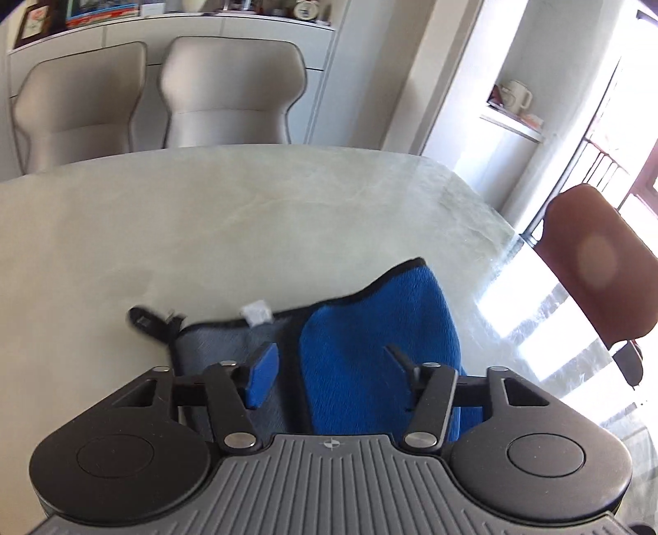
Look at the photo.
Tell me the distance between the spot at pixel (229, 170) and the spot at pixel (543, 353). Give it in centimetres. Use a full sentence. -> In the real scene, the spot at pixel (229, 170) and the spot at pixel (543, 353) are separated by 44.3 centimetres, point to point.
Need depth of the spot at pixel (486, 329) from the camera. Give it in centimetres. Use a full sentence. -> The spot at pixel (486, 329) has a depth from the camera of 28.7 centimetres.
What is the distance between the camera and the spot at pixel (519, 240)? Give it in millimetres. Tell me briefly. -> The depth of the spot at pixel (519, 240) is 453 millimetres.
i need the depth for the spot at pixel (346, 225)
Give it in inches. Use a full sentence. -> In camera coordinates, the spot at pixel (346, 225) has a depth of 13.4 inches.
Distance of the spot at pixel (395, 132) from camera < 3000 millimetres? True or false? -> true
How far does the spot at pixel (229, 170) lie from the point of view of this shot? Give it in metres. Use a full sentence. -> From the viewpoint of this photo, the spot at pixel (229, 170) is 0.364 metres away.
